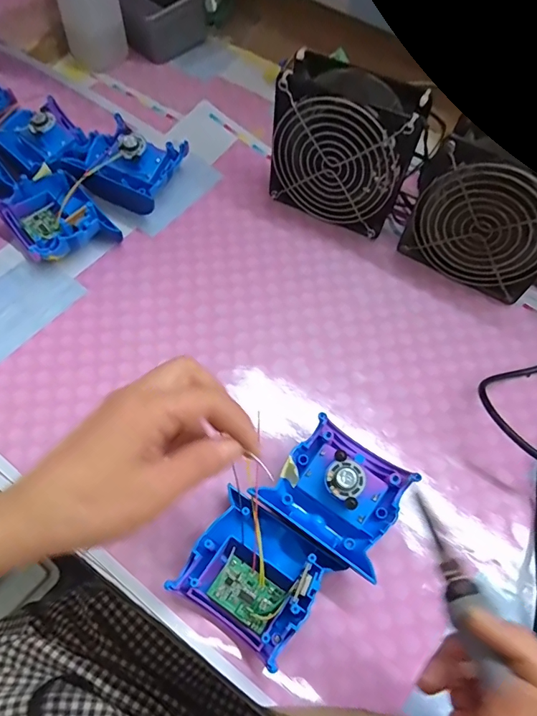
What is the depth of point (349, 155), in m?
0.376
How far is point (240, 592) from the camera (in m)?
0.274
